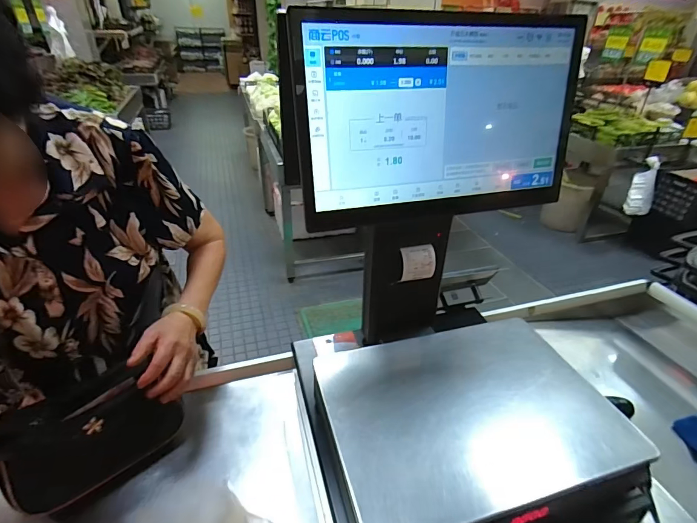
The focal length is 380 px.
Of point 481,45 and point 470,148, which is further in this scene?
point 470,148

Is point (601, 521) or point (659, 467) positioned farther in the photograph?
point (659, 467)

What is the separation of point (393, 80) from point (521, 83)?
171 millimetres

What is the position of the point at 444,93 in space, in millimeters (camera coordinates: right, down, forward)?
(114, -199, 460)

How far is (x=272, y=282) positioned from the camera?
8.562 feet

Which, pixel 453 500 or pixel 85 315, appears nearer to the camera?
pixel 453 500

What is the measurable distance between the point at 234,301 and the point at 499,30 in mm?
2282

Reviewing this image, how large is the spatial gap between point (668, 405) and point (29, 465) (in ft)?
4.488

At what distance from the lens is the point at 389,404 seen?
52.1 cm

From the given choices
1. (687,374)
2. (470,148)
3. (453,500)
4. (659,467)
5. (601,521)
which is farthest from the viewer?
(687,374)

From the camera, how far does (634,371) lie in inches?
43.16

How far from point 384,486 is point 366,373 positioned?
17.2 centimetres

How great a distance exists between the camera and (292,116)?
533 millimetres

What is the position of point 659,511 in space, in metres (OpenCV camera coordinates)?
(0.485, 0.390, 0.575)

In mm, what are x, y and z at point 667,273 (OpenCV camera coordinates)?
(941, 35, 1108)

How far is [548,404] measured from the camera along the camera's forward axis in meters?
0.517

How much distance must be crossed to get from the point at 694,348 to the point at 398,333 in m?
0.897

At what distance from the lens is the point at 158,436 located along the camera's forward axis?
62.4 cm

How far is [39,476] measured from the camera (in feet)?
1.727

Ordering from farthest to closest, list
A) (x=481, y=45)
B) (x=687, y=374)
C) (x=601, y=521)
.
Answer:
1. (x=687, y=374)
2. (x=601, y=521)
3. (x=481, y=45)

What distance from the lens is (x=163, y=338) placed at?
1.949ft

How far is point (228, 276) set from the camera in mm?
2741

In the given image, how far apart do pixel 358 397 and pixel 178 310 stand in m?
0.346
